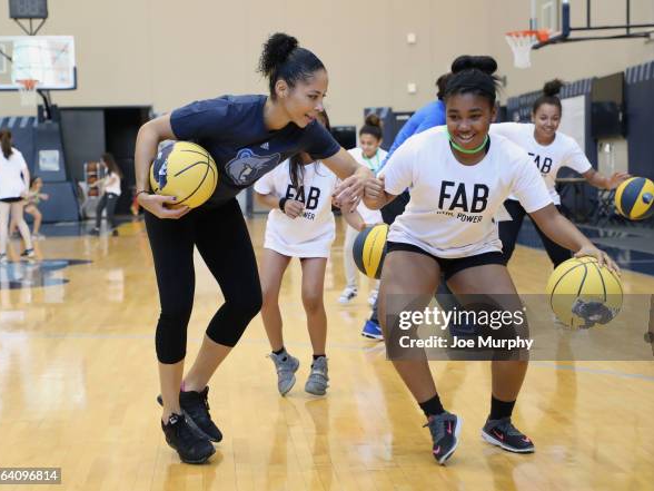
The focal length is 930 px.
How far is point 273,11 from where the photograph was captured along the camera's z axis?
24247 millimetres

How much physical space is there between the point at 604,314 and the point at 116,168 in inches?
685

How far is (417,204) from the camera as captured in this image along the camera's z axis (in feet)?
13.9

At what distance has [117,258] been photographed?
546 inches

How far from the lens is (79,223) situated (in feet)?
73.5

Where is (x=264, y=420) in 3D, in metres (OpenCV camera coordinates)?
(-0.32, 0.90, 4.80)

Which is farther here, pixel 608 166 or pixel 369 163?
pixel 608 166

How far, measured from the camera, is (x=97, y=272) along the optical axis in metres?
12.1

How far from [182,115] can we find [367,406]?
1971 millimetres

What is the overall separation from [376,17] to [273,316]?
20.1 metres

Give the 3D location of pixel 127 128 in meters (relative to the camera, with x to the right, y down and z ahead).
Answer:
(-5.72, -3.35, 26.72)

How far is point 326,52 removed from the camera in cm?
2439

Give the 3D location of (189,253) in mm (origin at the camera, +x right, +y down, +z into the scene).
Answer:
(-605, 34, 4108)

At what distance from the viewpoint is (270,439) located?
4.45 metres

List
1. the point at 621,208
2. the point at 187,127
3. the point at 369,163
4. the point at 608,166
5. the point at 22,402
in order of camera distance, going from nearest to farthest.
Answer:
the point at 187,127 → the point at 22,402 → the point at 621,208 → the point at 369,163 → the point at 608,166

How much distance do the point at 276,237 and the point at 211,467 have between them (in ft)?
6.35

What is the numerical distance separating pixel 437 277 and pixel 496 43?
20.8 meters

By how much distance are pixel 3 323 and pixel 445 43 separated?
61.4ft

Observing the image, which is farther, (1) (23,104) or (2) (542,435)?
(1) (23,104)

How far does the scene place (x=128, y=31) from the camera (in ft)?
79.4

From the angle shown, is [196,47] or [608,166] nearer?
[608,166]

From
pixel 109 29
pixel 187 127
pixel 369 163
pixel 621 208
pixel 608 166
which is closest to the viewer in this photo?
pixel 187 127

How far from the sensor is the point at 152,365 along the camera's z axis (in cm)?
624
